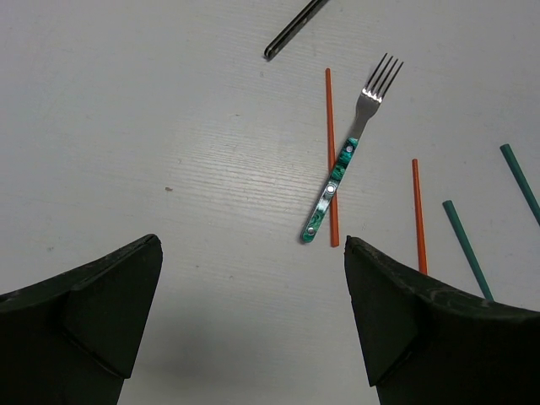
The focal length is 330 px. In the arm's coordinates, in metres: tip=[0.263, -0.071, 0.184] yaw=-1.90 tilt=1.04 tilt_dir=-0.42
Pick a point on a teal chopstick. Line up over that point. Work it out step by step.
Teal chopstick: pixel (449, 206)
Where the gripper would land: (232, 248)
Offset right in the image ≈ 0.227 m
Offset up in the image ≈ 0.045 m
Image right, in the arm's axes = (cos(yaw), sin(yaw)) = (cos(-1.90), sin(-1.90)) = (-0.323, -0.946)
Image up, in the arm's axes = (-sin(yaw), cos(yaw)) = (0.946, -0.323)
Move = offset right × image right + offset up × image up = 0.227 × (-0.323, -0.946) + 0.045 × (0.946, -0.323) = (-0.031, -0.229) m
Goal = tip + move = (0.263, -0.071) + (-0.031, -0.229) = (0.232, -0.300) m
Distance to move = √((-0.031)² + (-0.229)²) = 0.231 m
Lined up to begin with (within 0.02 m)? 0.231 ≥ 0.02, so no
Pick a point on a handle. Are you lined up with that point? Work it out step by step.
Handle: pixel (348, 151)
Where the gripper would land: (232, 248)
Offset right in the image ≈ 0.113 m
Offset up in the image ≈ 0.097 m
Image right, in the arm's axes = (cos(yaw), sin(yaw)) = (cos(-1.90), sin(-1.90)) = (-0.323, -0.946)
Image up, in the arm's axes = (-sin(yaw), cos(yaw)) = (0.946, -0.323)
Move = offset right × image right + offset up × image up = 0.113 × (-0.323, -0.946) + 0.097 × (0.946, -0.323) = (0.055, -0.138) m
Goal = tip + move = (0.263, -0.071) + (0.055, -0.138) = (0.318, -0.209) m
Distance to move = √(0.055² + (-0.138)²) = 0.149 m
Lined up (within 0.02 m)? 0.149 ≥ 0.02, so no
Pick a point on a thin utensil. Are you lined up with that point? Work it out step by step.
Thin utensil: pixel (374, 92)
Where the gripper would land: (232, 248)
Offset right in the image ≈ 0.149 m
Offset up in the image ≈ 0.167 m
Image right, in the arm's axes = (cos(yaw), sin(yaw)) = (cos(-1.90), sin(-1.90)) = (-0.323, -0.946)
Image up, in the arm's axes = (-sin(yaw), cos(yaw)) = (0.946, -0.323)
Move = offset right × image right + offset up × image up = 0.149 × (-0.323, -0.946) + 0.167 × (0.946, -0.323) = (0.110, -0.195) m
Goal = tip + move = (0.263, -0.071) + (0.110, -0.195) = (0.373, -0.266) m
Distance to move = √(0.110² + (-0.195)²) = 0.224 m
Lined up (within 0.02 m)? 0.224 ≥ 0.02, so no
